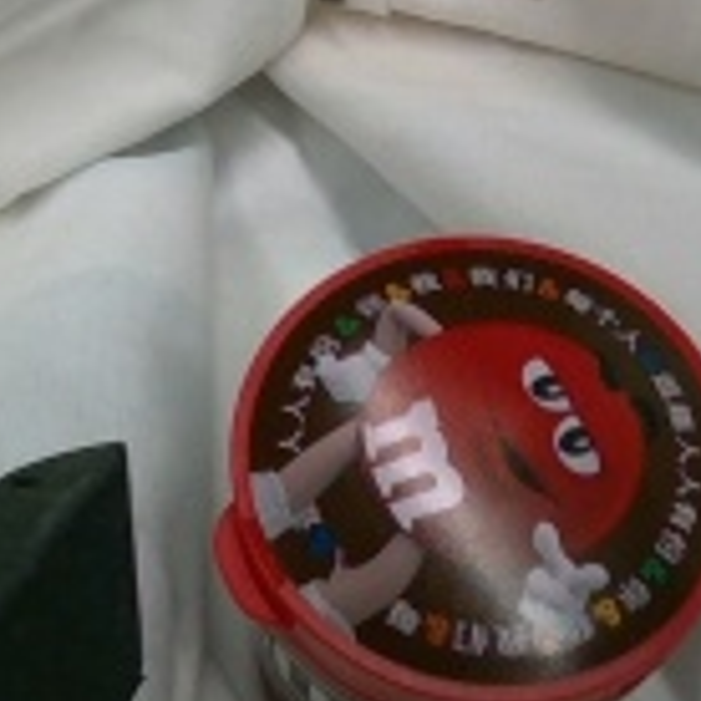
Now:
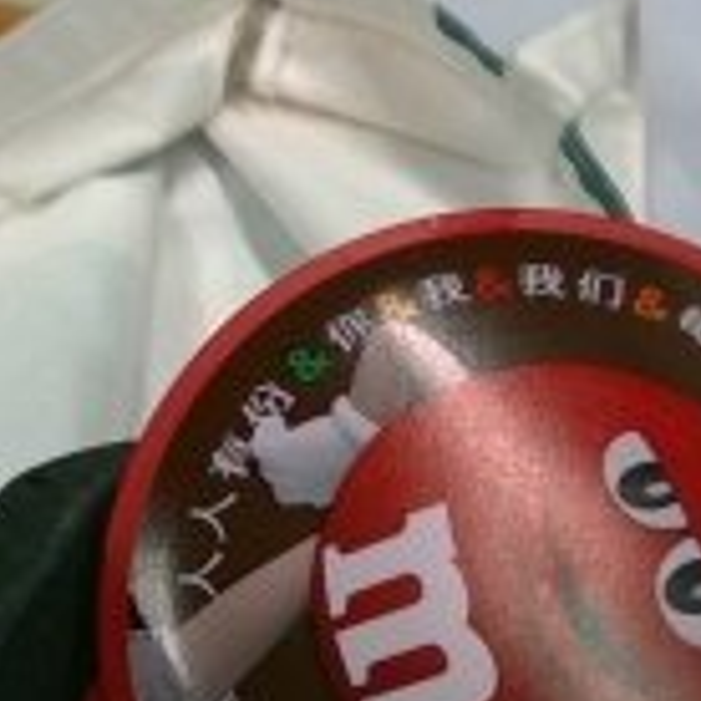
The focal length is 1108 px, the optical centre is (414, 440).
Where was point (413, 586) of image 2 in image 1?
moved
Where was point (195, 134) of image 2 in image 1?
[257, 82]
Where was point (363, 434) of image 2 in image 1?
moved
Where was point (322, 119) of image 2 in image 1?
[468, 42]
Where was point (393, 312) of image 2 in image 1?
moved
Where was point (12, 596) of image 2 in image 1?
on the gripper
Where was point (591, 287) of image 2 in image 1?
moved
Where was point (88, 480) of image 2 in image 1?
on the gripper
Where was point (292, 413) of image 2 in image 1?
moved
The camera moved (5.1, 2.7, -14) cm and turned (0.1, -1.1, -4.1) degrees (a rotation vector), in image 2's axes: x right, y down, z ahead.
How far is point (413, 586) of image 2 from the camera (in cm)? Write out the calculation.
Same point in image 1: it moved, so can't triangulate
Depth ≈ 8.3 cm
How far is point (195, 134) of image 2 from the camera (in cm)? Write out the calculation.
Same point in image 1: (257, 82)
Lens distortion: small
With the camera's turn undone = (257, 82) rotated by (-0.1, 1.1, 4.1) degrees = (305, 75)
Disparity in x = 305 − 195 = 110 px
Pixels from centre = 305 − 414 = -109 px
Depth = (focal length × move right − pixels from centre × move ahead) / disparity = (1108 × 5.1 − (-109) × (-14)) / 110 = (5650.8 − 1526) / 110 = 4124.8 / 110 = 37.5 cm
